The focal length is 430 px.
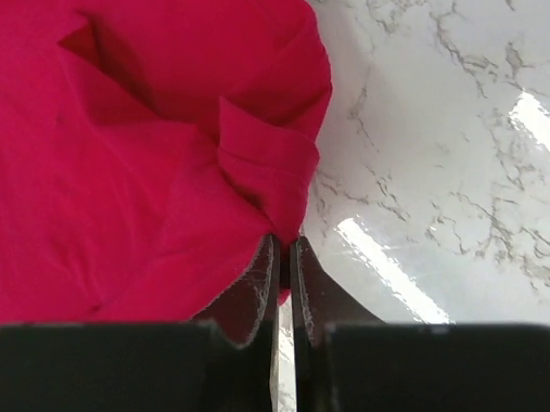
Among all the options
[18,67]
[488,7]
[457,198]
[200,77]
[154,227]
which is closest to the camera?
[488,7]

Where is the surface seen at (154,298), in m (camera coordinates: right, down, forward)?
(-0.062, 0.048, 0.224)

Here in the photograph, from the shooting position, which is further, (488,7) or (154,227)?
(154,227)

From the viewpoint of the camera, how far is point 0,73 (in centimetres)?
27.2

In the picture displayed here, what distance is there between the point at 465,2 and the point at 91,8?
194 millimetres

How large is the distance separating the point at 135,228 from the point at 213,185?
8.7cm

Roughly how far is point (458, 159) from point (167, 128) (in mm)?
142

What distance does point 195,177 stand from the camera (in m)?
0.193

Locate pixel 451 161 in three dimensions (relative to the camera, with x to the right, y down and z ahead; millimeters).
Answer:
(78, -20, 183)

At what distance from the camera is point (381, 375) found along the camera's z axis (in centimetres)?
3.2

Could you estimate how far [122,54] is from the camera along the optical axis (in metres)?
0.233

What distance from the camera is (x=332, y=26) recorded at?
0.189 metres

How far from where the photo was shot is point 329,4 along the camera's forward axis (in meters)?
0.187

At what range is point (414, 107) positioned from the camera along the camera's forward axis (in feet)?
0.603

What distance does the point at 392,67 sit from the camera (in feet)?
0.601

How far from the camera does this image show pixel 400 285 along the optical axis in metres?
0.209

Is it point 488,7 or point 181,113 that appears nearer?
point 488,7

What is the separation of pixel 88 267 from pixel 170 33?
0.514 ft

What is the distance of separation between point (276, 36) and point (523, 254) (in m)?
0.149

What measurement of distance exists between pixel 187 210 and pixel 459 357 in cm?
17.1

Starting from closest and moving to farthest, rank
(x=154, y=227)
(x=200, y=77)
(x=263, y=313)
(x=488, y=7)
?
(x=263, y=313) < (x=488, y=7) < (x=200, y=77) < (x=154, y=227)

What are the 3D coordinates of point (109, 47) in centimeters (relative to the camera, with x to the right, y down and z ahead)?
(-9.3, -8.9, 23.5)

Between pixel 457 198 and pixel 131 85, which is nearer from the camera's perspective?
pixel 457 198
